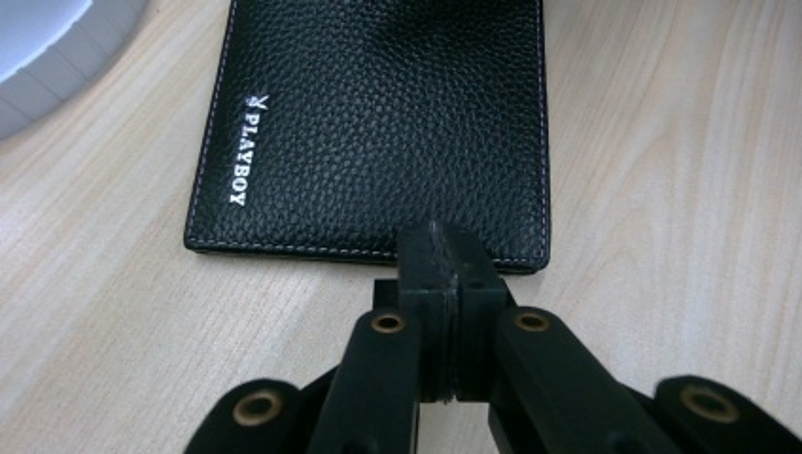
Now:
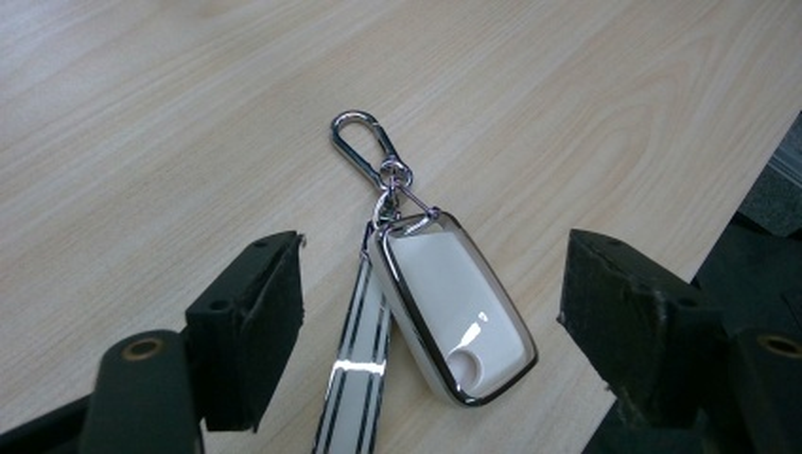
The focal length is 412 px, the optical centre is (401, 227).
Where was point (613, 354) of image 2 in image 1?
on the gripper
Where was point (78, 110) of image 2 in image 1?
out of view
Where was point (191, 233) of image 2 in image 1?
out of view
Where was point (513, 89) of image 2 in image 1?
hidden
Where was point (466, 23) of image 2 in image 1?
[226, 289]
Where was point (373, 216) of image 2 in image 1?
out of view
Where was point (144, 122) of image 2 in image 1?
out of view
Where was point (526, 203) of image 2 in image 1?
out of view
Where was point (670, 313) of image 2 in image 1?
on the gripper
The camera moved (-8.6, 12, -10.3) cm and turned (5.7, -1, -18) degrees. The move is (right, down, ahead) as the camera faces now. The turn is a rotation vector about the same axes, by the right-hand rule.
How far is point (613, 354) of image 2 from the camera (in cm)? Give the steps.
In image 1: it moves with the camera, so can't triangulate
Depth by eye ≈ 7.8 cm
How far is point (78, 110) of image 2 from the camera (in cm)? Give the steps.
In image 1: out of view, so can't triangulate
Depth by eye ≈ 16.6 cm
